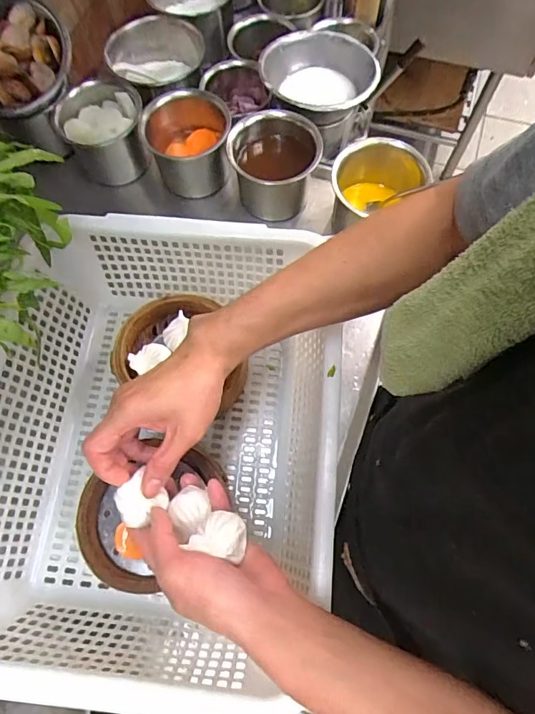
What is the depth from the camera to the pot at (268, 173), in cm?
58.5
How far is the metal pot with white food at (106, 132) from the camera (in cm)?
61.3
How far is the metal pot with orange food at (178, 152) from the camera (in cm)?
60.4
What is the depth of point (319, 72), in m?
0.638
